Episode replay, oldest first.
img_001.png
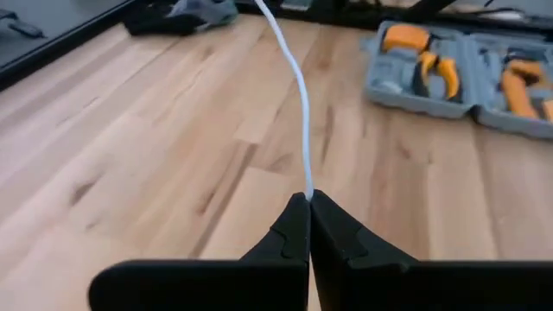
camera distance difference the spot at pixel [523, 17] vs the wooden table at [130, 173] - 24.1 cm
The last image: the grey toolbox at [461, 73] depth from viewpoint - 36.2 cm
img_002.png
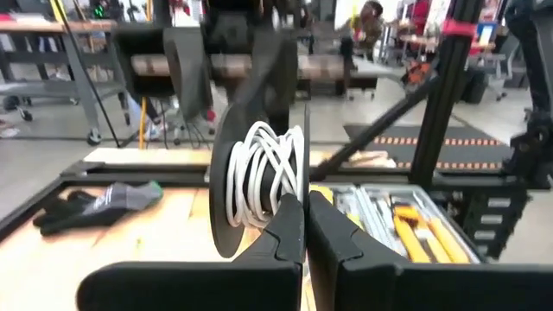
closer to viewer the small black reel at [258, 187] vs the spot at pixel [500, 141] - The small black reel at [258, 187]
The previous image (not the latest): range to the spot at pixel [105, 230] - 23.7 cm
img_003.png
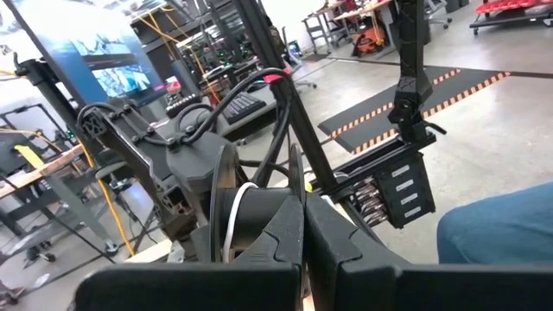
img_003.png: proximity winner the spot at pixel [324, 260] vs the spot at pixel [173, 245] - The spot at pixel [324, 260]
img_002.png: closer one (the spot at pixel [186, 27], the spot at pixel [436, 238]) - The spot at pixel [186, 27]
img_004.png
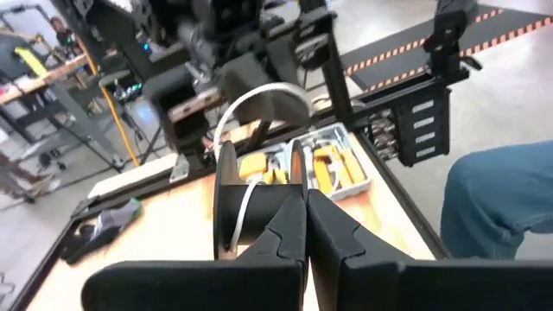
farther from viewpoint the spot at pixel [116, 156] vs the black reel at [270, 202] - The spot at pixel [116, 156]
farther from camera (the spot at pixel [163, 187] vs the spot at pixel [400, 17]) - The spot at pixel [400, 17]
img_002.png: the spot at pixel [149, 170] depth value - 62.2 cm
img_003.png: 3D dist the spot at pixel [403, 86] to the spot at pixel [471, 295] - 66.1 cm
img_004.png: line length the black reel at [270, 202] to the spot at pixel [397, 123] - 60.3 cm
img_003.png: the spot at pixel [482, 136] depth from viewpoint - 176.3 cm
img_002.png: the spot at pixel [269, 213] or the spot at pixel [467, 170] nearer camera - The spot at pixel [269, 213]
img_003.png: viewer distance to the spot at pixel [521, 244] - 49.3 cm
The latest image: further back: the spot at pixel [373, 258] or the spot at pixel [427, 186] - The spot at pixel [427, 186]
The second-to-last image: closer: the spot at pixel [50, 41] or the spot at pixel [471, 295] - The spot at pixel [471, 295]
